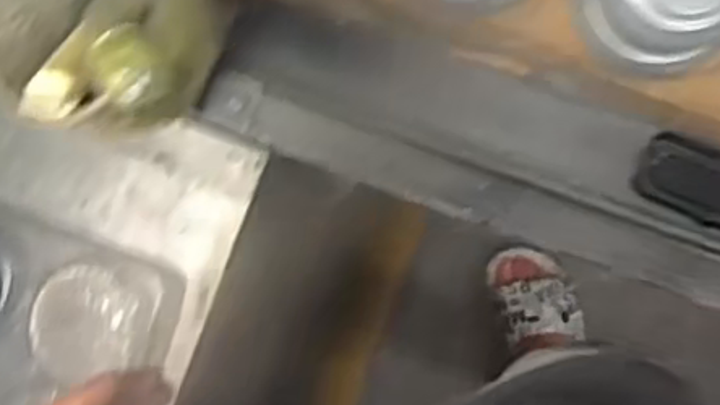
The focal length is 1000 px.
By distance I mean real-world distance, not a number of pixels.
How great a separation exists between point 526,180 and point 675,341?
901 mm

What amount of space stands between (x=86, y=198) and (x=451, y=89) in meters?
0.319

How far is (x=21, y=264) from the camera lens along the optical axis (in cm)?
81.5

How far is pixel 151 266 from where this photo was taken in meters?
0.810

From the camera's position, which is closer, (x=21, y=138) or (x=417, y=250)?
(x=21, y=138)

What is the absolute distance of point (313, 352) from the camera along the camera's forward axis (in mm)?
1530

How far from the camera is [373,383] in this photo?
5.233ft

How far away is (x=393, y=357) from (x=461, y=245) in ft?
0.687

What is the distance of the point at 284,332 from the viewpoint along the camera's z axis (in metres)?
1.500

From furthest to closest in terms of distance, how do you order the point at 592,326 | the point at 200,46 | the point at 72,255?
the point at 592,326 > the point at 72,255 > the point at 200,46

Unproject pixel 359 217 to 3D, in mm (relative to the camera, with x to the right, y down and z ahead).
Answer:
(-2, 23, 1538)

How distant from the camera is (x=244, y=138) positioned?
2.570 ft

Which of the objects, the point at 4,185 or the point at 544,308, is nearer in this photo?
the point at 4,185

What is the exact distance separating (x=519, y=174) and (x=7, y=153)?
1.452ft

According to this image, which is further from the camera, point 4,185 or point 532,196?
point 4,185

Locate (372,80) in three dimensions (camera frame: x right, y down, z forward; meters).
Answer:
(0.009, -0.090, 0.733)

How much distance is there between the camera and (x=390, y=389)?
1608mm

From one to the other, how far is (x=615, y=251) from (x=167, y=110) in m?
0.407

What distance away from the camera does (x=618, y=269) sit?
2.459 feet

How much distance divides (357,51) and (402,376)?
3.186 ft

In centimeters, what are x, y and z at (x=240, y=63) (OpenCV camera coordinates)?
(-9.1, -10.6, 76.0)

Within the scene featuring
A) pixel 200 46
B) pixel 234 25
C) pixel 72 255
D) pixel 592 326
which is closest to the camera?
pixel 200 46

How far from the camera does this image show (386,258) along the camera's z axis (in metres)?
1.575
